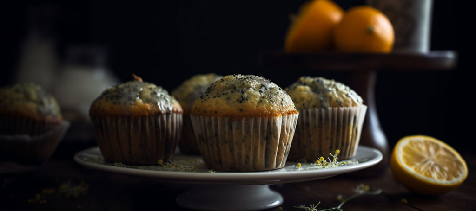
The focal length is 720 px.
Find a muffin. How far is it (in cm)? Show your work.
Position in the image: (243, 124)
Edge pixels: (192, 122), (295, 126)
Size in the image = sqrt((295 - 192)^2 + (126 - 122)^2) = 103 px
Physical size: about 7.0 cm
Distance from the camera = focal length * physical size / size in the image = 720 * 7.0 / 103 = 48.9 cm
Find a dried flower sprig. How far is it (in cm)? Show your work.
Position in the image: (325, 162)
Edge pixels: (297, 168), (344, 161)
Size in the image = sqrt((344 - 297)^2 + (168 - 161)^2) = 48 px
Physical size: about 3.3 cm
Distance from the camera = focal length * physical size / size in the image = 720 * 3.3 / 48 = 49.5 cm
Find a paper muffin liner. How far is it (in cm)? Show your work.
Position in the image: (244, 142)
Edge pixels: (197, 142), (291, 141)
Size in the image = sqrt((291 - 197)^2 + (142 - 141)^2) = 94 px
Physical size: about 6.4 cm
Distance from the camera = focal length * physical size / size in the image = 720 * 6.4 / 94 = 49.0 cm
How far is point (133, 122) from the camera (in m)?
0.512
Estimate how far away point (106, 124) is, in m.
0.519
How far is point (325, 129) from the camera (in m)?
0.535
